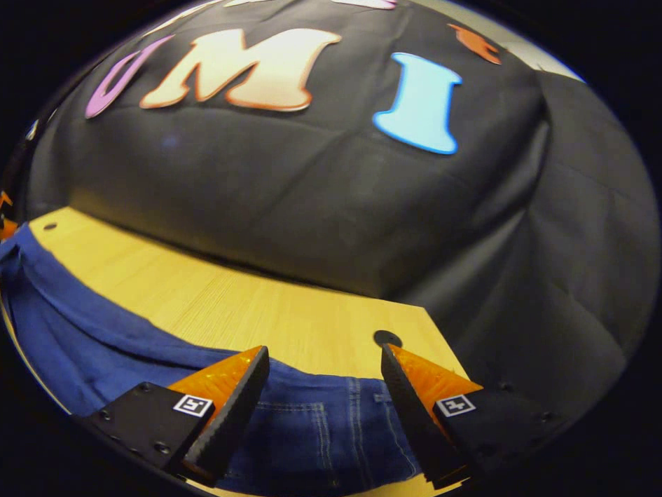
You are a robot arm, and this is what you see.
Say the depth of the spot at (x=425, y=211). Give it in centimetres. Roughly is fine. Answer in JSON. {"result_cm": 42}
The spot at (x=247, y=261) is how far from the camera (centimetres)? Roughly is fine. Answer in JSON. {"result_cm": 42}
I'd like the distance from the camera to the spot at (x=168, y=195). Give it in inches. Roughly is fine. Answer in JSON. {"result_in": 13}
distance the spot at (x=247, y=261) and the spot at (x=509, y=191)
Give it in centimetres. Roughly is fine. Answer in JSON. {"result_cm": 68}
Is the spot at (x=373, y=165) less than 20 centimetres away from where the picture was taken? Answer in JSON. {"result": false}
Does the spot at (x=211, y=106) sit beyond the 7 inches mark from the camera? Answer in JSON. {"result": true}
